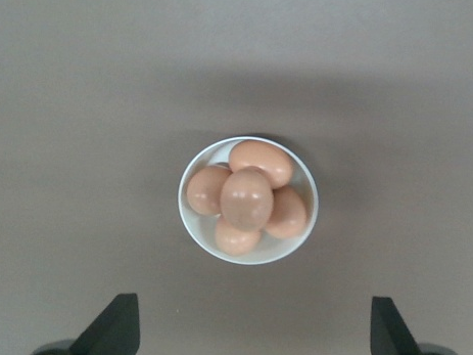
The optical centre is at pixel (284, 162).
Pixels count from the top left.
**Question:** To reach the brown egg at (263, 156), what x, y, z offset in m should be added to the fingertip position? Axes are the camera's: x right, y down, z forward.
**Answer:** (-0.007, -0.065, 0.164)

